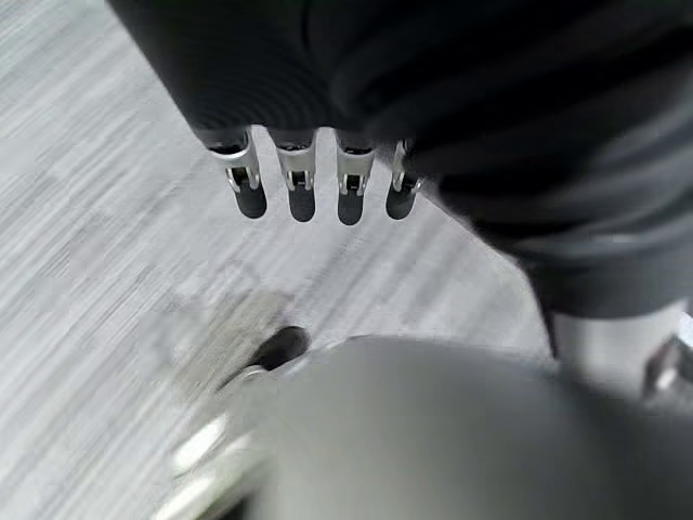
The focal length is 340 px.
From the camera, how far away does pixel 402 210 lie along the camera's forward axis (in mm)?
186

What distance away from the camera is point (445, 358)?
12.8cm

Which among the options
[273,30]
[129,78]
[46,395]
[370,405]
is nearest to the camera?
[273,30]

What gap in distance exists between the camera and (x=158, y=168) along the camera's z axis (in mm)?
652

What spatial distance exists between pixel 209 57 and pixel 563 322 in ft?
0.500

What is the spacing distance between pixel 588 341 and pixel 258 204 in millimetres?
163

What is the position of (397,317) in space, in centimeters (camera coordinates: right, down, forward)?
(9.2, 7.9, 67.9)

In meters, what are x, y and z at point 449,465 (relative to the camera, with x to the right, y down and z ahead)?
(0.026, 0.050, 0.091)

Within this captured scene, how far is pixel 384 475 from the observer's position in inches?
3.85

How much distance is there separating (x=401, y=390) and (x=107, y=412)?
0.637m

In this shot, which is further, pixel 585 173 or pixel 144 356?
pixel 144 356

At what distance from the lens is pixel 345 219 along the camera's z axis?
0.197 metres

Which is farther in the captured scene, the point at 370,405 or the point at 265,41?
the point at 370,405

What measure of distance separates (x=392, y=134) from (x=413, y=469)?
0.089m

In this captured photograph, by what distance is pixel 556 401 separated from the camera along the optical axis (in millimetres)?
95

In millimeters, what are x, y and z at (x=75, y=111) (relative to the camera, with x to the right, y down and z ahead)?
(-527, -319, 645)

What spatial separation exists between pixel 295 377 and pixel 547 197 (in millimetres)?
123

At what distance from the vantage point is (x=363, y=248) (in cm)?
69.2

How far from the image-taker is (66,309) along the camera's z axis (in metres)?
0.581

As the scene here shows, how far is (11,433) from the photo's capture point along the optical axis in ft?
1.747

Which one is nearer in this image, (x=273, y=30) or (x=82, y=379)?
(x=273, y=30)

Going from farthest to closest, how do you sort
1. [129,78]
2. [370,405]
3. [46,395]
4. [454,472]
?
[129,78] > [46,395] > [370,405] > [454,472]

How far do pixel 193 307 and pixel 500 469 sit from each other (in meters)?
0.623
